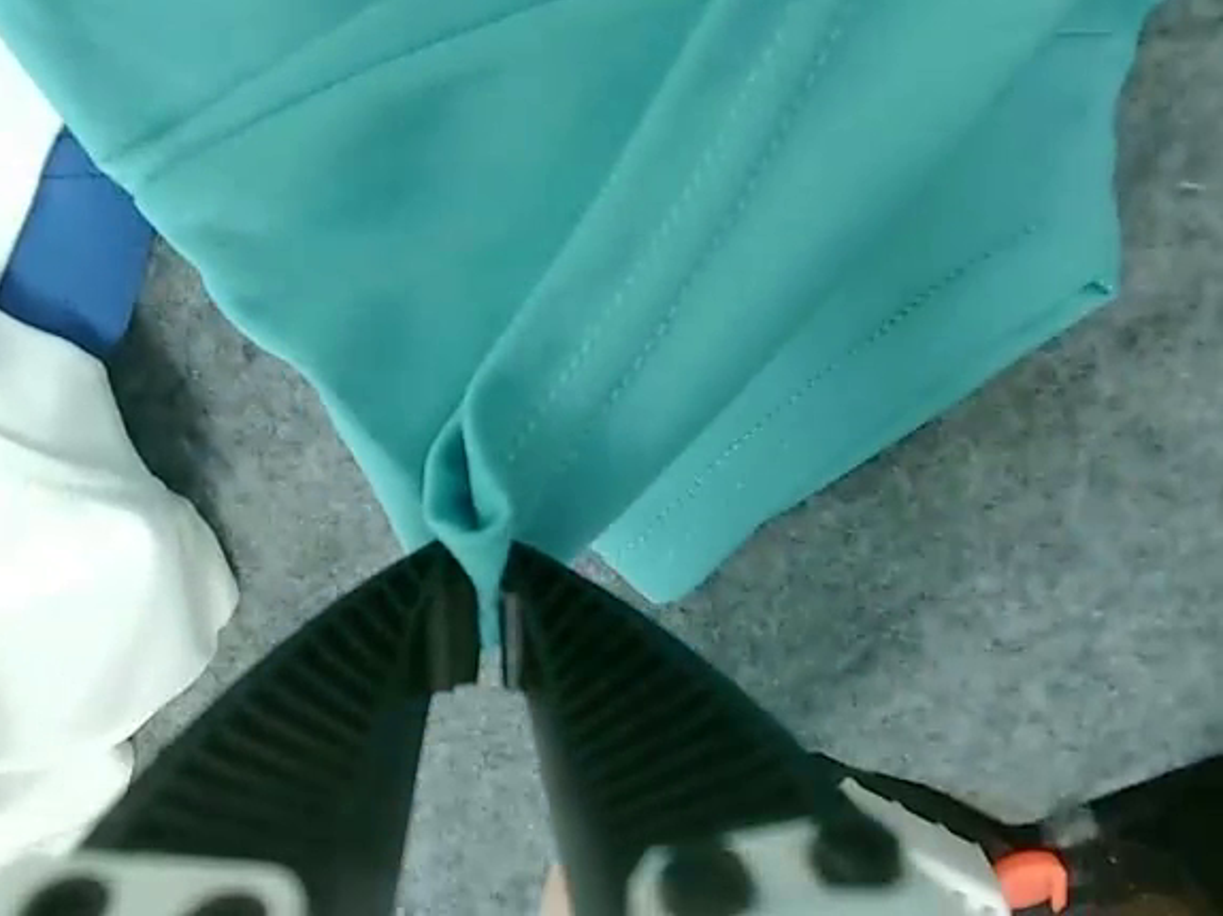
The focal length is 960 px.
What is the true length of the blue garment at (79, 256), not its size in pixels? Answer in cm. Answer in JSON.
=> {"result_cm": 2.8}
